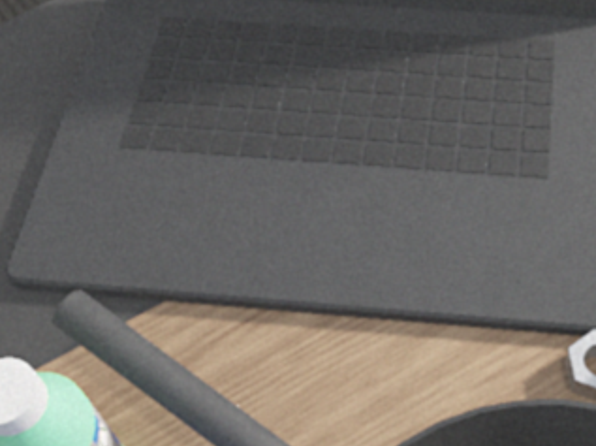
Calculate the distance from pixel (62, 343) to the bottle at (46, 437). 137 mm or so.
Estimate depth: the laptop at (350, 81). The depth is 628 mm.
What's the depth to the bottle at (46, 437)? It's about 427 mm away.
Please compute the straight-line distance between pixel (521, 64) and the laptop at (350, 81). That's roughly 111 mm.
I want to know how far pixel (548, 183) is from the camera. 567 mm.
